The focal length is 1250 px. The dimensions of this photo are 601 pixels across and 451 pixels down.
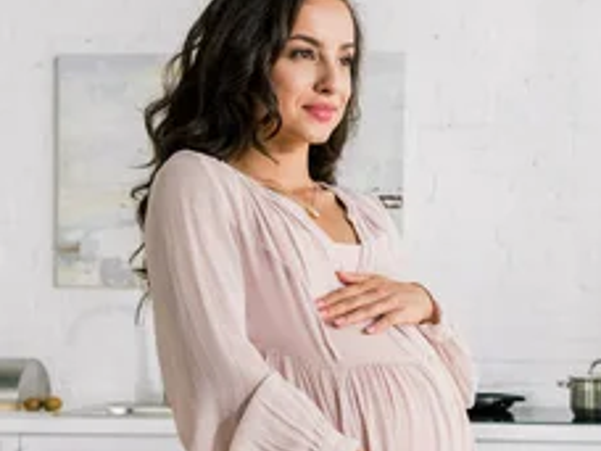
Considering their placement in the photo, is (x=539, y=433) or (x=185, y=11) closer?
(x=539, y=433)

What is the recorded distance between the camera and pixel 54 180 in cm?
441

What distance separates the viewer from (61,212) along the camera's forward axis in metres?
4.38

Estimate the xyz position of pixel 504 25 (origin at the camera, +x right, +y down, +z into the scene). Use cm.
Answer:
(69, -67, 423)

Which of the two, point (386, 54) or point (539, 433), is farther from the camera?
point (386, 54)

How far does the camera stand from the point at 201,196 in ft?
5.88

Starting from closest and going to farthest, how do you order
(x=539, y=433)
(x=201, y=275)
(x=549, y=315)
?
(x=201, y=275) → (x=539, y=433) → (x=549, y=315)

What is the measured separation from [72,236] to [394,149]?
1.13 m

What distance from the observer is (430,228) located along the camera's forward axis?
13.8 ft

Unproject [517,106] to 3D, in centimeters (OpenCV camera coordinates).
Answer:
(73, -40, 421)

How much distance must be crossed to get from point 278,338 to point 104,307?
2.60 m

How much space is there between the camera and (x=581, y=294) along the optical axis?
4126mm

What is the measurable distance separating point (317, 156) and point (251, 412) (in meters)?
0.65

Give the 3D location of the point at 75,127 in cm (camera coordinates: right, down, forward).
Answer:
(-76, -33, 441)

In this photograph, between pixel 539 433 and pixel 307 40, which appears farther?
pixel 539 433

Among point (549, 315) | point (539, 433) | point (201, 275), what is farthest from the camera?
point (549, 315)

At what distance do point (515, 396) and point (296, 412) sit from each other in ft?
7.13

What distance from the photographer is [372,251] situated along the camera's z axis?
2.01 m

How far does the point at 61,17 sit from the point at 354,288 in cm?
283

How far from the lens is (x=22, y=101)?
14.6 feet

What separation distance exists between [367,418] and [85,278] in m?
2.67

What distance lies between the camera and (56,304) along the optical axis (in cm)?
437

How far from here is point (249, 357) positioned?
1.72m
